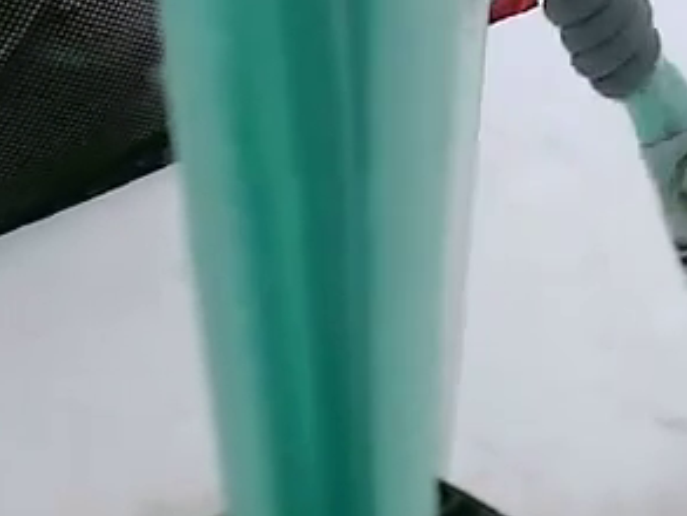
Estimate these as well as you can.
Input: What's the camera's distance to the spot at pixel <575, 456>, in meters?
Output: 0.278m, roughly.
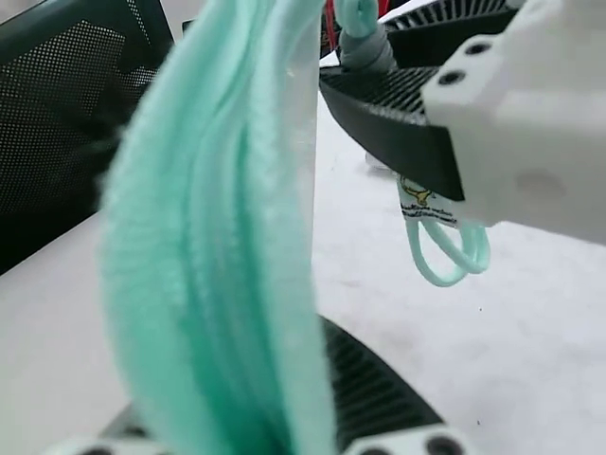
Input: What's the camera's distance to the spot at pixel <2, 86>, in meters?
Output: 0.448m, roughly.
